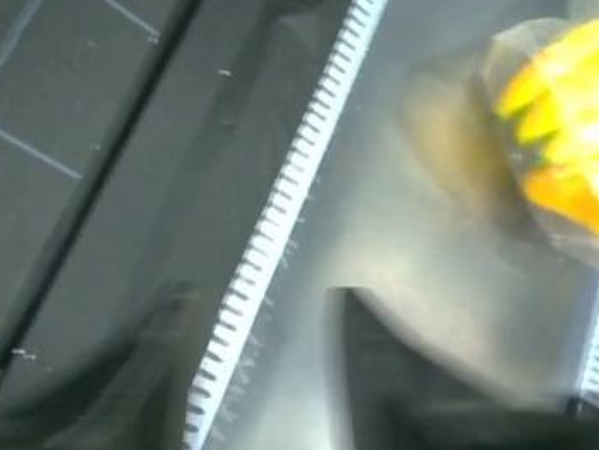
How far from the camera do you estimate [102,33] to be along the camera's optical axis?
0.409 m

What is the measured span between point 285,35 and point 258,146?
8.7 cm

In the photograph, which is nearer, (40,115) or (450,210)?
(40,115)

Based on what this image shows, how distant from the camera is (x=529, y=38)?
53.7 cm

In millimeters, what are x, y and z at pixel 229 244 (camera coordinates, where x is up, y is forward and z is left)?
(-13, 443, 46)

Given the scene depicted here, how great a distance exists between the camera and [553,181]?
1.825ft

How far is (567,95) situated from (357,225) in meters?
0.201

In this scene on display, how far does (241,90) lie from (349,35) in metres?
0.109

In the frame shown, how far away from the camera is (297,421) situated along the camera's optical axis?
46.1 cm

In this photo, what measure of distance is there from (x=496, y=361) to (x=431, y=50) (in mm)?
265

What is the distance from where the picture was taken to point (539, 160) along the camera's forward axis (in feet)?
1.832

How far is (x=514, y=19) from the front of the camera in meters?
0.620

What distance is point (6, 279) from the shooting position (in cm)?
36.8

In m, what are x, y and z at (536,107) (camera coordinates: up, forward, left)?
(0.095, 0.545, -0.191)

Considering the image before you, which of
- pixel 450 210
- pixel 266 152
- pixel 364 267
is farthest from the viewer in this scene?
pixel 450 210

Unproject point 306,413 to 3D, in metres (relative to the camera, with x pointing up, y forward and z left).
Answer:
(-0.129, 0.465, -0.005)

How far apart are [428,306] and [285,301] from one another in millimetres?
131

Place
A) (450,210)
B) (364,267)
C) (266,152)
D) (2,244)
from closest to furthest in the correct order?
(2,244) < (266,152) < (364,267) < (450,210)

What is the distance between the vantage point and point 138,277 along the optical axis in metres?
0.409

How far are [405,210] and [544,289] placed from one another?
0.574 feet

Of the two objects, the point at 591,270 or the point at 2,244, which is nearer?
the point at 2,244

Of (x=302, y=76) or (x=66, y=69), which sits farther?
(x=302, y=76)

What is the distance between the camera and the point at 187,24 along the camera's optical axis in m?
0.440
